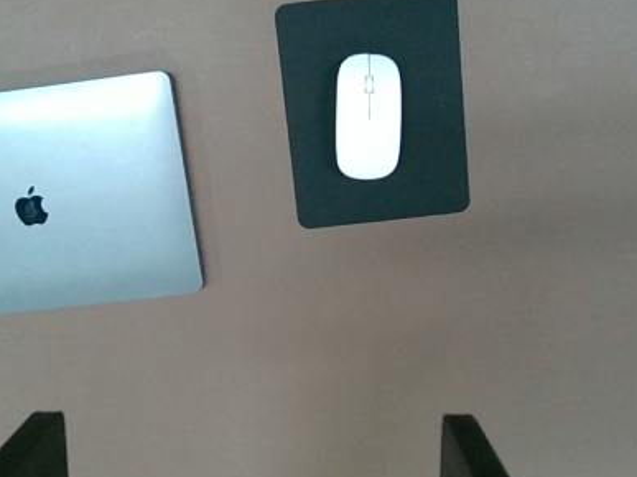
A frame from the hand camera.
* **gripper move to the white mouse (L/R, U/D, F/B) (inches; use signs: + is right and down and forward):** 3.1, -5.6, 16.2
